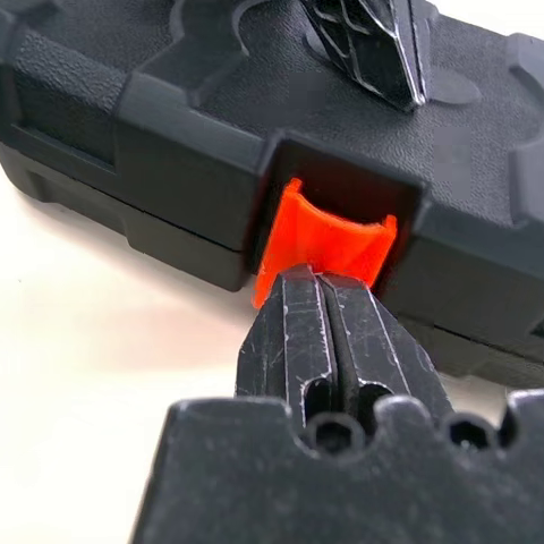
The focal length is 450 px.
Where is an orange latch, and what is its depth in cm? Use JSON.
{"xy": [324, 236], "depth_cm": 9.4}
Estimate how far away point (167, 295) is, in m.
0.150
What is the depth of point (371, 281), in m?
0.105
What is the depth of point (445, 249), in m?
0.098
